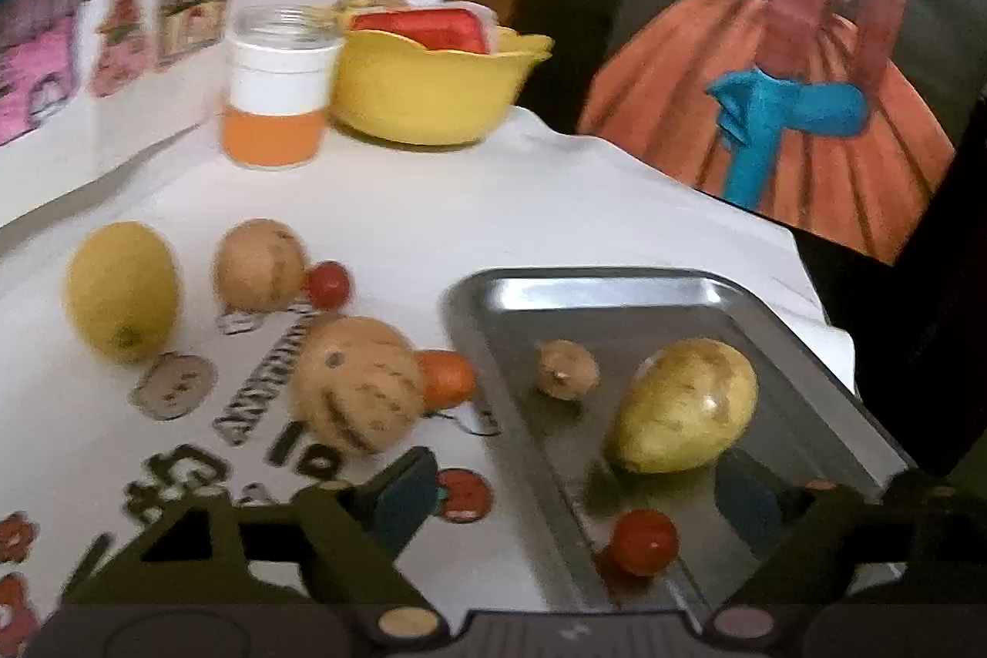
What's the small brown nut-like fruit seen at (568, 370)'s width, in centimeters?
2.8 centimeters
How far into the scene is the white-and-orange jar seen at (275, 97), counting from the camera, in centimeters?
32.2 centimeters
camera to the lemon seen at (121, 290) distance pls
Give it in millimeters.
168 millimeters
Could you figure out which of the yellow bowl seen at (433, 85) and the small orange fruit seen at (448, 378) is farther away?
the yellow bowl
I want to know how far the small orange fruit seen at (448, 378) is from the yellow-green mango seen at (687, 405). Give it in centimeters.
9.5 centimeters
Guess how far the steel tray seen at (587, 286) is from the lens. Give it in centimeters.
33.1 centimeters
